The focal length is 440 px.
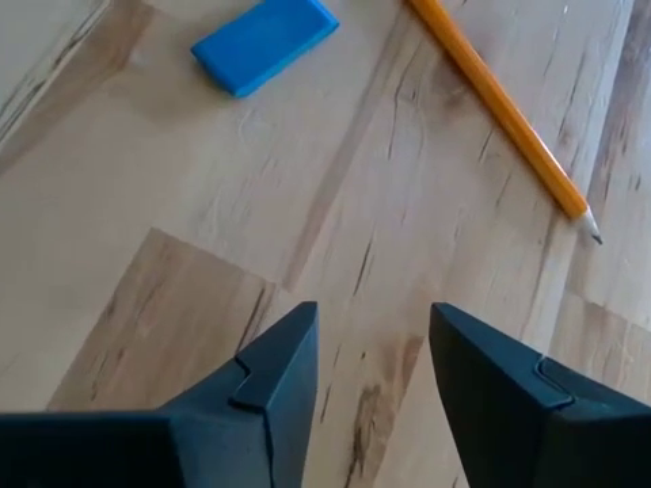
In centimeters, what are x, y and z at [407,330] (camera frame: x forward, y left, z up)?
(13.0, -2.4, -2.6)

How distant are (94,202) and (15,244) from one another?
20mm

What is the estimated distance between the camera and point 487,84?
0.16 metres

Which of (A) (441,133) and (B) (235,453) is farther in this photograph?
(A) (441,133)

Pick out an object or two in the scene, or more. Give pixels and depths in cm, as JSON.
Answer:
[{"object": "pencil", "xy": [501, 115], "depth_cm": 15.7}, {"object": "blue eraser", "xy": [263, 44], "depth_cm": 13.6}]

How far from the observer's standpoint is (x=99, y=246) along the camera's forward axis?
11.4cm

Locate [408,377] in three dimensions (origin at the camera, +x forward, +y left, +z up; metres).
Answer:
(0.127, -0.024, -0.039)

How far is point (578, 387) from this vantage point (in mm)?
64

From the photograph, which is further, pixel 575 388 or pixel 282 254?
pixel 282 254

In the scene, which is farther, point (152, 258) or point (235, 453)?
point (152, 258)

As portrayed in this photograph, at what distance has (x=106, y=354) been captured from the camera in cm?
11.0

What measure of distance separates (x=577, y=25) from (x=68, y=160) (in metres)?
0.20

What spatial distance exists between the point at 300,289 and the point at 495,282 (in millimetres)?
64

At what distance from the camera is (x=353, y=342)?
0.410ft

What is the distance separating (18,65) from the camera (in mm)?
120

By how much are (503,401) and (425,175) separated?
3.53 inches

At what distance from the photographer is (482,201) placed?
0.483 feet

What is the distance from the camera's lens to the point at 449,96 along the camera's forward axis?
6.11 inches
